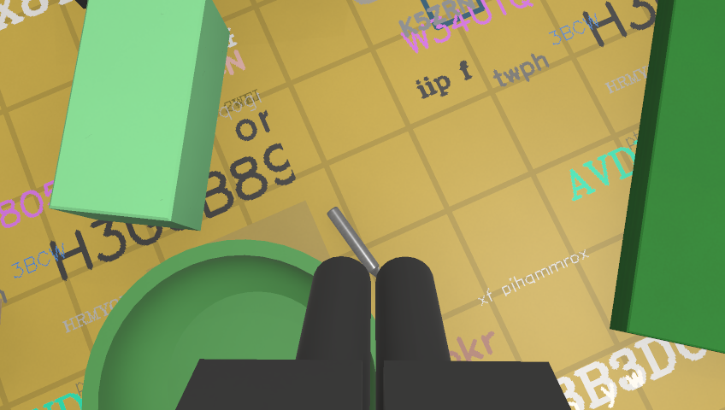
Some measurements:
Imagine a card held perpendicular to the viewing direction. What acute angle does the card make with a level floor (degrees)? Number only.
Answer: 8
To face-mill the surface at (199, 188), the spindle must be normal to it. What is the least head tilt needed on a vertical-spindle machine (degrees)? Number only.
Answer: 90
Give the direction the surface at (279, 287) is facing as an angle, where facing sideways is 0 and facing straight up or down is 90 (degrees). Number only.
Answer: 47
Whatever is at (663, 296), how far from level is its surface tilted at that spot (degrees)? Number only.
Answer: 0
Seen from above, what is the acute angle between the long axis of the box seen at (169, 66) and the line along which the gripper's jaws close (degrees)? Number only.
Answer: 84
